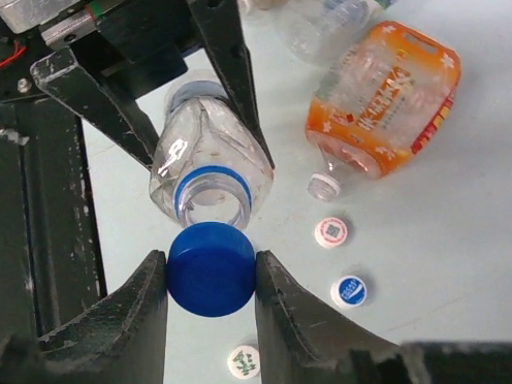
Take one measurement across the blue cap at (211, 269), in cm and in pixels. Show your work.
Actual size ≈ 3.0 cm
Opposite edges: (211, 222), (211, 316)
Size in pixels = 316 − 222 = 94 px
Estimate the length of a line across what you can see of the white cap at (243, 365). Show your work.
Actual size ≈ 2.9 cm
Opposite edges: (243, 345), (243, 379)
Size in pixels = 379 − 345 = 34 px
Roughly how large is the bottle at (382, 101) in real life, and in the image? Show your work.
Actual size ≈ 15.3 cm
Opposite edges: (324, 159), (440, 44)
Size in pixels = √((440 − 324)² + (159 − 44)²) = 163 px
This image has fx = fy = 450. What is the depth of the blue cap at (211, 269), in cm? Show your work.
Depth = focal length × actual size ÷ size in pixels = 450 × 3.0 ÷ 94 = 14.4 cm
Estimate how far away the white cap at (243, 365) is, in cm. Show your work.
Depth = focal length × actual size ÷ size in pixels = 450 × 2.9 ÷ 34 = 38.4 cm
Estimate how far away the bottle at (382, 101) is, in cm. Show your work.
Depth = focal length × actual size ÷ size in pixels = 450 × 15.3 ÷ 163 = 42.2 cm
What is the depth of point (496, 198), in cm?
45.3
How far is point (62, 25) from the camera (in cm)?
19.5
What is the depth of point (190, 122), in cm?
21.6
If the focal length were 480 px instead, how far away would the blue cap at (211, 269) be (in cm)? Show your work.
Depth = focal length × actual size ÷ size in pixels = 480 × 3.0 ÷ 94 = 15.3 cm
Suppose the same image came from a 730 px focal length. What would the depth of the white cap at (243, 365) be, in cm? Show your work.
Depth = focal length × actual size ÷ size in pixels = 730 × 2.9 ÷ 34 = 62.3 cm
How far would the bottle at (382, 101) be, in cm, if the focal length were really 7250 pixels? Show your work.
Depth = focal length × actual size ÷ size in pixels = 7250 × 15.3 ÷ 163 = 680.5 cm
